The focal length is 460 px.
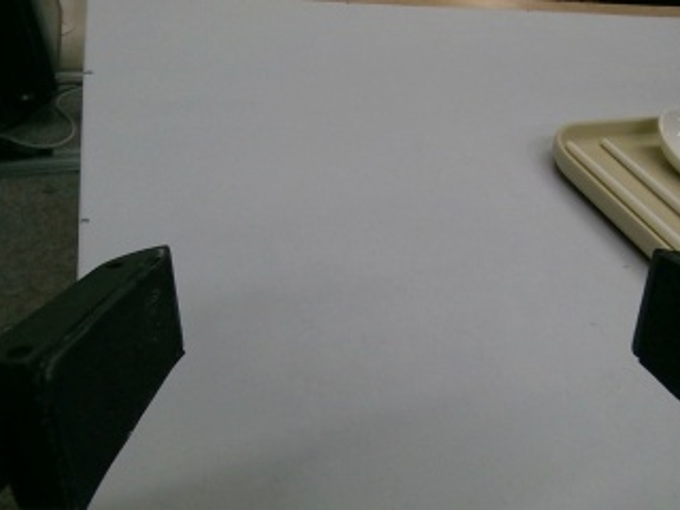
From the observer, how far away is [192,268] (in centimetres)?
17.6

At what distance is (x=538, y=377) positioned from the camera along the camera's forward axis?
162mm

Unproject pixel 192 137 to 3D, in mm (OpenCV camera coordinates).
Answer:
(-74, -59, 235)

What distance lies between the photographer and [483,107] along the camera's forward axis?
0.299 metres

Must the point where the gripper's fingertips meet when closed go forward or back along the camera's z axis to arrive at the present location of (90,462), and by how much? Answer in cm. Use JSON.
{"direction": "back", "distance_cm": 4.8}

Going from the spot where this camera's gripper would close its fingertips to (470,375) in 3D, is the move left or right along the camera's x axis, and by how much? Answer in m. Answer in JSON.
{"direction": "right", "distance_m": 0.031}

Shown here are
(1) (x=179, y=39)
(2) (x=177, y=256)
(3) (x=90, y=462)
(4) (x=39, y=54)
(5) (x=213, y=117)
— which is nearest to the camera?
(3) (x=90, y=462)

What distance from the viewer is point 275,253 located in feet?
0.612

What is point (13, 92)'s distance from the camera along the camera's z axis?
1321 millimetres

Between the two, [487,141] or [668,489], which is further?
[487,141]

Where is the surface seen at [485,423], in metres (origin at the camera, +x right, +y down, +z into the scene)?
(0.047, 0.055, 0.147)

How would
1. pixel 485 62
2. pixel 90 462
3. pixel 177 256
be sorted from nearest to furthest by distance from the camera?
pixel 90 462 → pixel 177 256 → pixel 485 62

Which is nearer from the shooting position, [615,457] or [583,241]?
[615,457]

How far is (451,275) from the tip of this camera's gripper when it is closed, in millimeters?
86

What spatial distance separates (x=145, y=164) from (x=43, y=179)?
1180mm

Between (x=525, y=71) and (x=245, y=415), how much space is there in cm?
33.4

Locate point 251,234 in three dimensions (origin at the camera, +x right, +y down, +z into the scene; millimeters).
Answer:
(-36, -8, 193)

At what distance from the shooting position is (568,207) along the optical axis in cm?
23.4

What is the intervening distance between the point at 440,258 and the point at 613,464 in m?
0.096

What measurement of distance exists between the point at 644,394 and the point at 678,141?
18.3 centimetres

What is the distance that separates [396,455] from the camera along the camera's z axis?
0.450 feet

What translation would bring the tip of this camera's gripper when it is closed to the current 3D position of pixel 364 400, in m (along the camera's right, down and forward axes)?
(-0.007, 0.045, 0.038)

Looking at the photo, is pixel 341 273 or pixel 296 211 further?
pixel 296 211

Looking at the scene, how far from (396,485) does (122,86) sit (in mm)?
246

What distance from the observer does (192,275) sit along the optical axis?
0.571ft

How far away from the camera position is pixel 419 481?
0.436 feet

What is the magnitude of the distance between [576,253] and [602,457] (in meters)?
0.097
